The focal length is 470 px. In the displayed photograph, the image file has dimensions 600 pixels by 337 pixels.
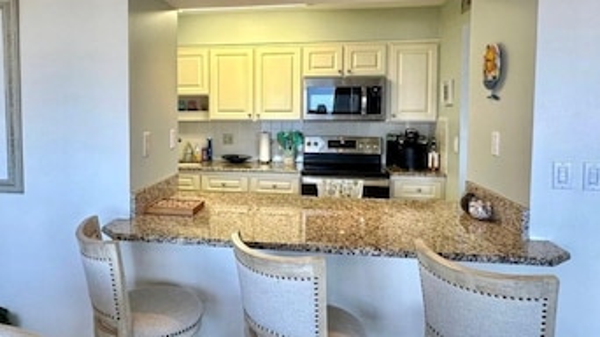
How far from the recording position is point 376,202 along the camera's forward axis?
9.30 feet

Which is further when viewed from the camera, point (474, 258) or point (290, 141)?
point (290, 141)

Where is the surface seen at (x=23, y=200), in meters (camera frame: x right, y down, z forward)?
(-1.44, 0.17, 2.27)

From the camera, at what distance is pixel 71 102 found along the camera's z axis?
2186 millimetres

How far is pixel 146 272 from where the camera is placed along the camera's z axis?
2281mm

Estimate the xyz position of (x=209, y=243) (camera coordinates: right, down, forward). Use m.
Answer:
(-0.40, 0.31, 1.99)

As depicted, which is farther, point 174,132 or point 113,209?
point 174,132

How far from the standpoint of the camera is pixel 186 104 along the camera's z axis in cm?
462

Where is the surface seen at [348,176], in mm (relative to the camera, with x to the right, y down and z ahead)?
(397, 58, 4394)

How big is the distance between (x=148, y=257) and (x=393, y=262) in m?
1.15

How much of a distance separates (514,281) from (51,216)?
2.03 m

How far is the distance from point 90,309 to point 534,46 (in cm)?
240

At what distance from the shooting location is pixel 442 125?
446 centimetres

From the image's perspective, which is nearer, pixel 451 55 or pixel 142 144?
pixel 142 144

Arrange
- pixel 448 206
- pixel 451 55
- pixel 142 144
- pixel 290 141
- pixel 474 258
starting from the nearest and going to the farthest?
1. pixel 474 258
2. pixel 142 144
3. pixel 448 206
4. pixel 451 55
5. pixel 290 141

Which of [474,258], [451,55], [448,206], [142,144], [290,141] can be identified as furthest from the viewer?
[290,141]

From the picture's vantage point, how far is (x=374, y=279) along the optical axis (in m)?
2.23

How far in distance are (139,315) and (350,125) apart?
3.39m

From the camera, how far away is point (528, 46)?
2166 mm

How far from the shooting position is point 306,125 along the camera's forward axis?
487 cm

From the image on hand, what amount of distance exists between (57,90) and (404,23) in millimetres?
3334

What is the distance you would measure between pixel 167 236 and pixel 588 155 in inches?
70.4

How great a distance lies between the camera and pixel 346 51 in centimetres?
450
